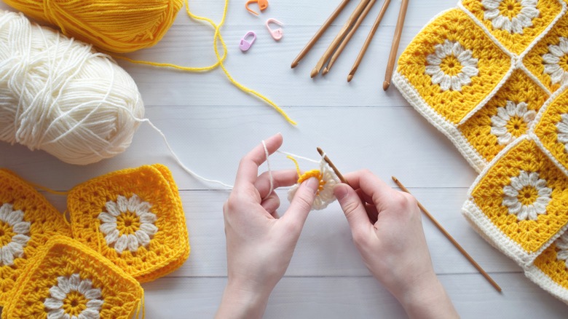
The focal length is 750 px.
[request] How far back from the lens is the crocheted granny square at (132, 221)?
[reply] About 74.1 cm
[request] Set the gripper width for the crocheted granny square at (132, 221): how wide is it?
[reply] About 10.4 cm
